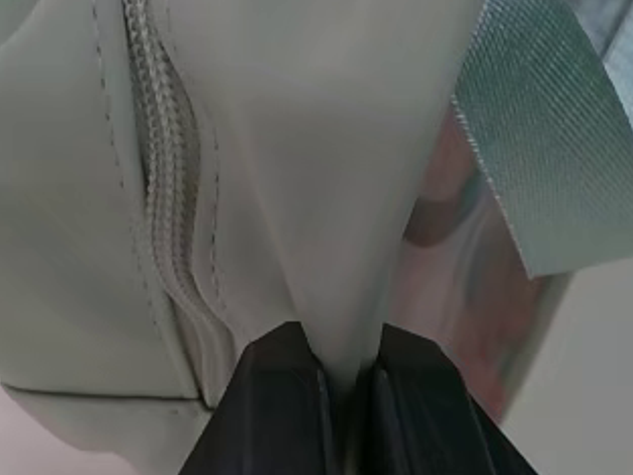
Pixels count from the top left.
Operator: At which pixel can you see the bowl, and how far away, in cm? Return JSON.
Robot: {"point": null, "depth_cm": null}
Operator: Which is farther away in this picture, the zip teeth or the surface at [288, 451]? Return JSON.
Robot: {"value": "zip teeth"}
